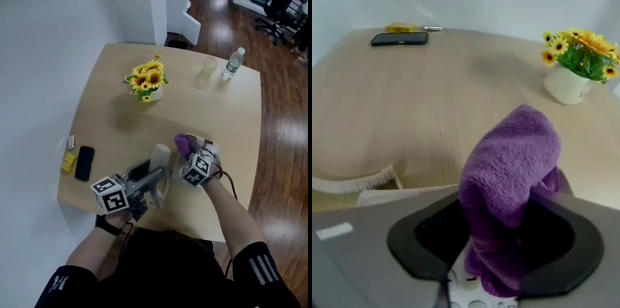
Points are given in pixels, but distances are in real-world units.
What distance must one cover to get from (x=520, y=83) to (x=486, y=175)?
0.999ft

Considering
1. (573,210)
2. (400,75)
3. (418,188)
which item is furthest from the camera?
(400,75)

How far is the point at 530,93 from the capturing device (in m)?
0.290

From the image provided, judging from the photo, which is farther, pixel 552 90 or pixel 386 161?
pixel 552 90

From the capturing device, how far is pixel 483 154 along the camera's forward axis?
3.72 inches

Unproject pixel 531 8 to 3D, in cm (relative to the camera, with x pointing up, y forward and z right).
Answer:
(58.4, 37.0, 24.5)

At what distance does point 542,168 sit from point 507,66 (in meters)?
0.350

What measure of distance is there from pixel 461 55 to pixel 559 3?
0.541 m

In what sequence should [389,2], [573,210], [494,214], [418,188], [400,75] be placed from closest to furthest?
[573,210] → [494,214] → [418,188] → [400,75] → [389,2]

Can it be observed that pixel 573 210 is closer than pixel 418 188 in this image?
Yes

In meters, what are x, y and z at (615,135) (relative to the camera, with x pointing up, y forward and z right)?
(0.022, 0.249, 0.361)

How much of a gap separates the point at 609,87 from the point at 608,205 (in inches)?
34.37

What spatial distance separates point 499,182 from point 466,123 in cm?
16.4

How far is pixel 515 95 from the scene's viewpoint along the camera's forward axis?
280 millimetres

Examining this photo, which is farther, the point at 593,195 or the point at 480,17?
the point at 480,17

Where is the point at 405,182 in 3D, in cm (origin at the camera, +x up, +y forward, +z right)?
(-3.5, 18.3, -7.4)

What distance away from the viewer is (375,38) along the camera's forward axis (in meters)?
0.339

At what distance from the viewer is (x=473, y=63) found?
32.7 centimetres

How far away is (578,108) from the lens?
28.2 cm

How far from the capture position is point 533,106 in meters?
0.267

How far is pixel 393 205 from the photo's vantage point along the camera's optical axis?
8.3cm

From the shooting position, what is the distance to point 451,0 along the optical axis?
0.351 metres

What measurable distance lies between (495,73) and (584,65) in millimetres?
210
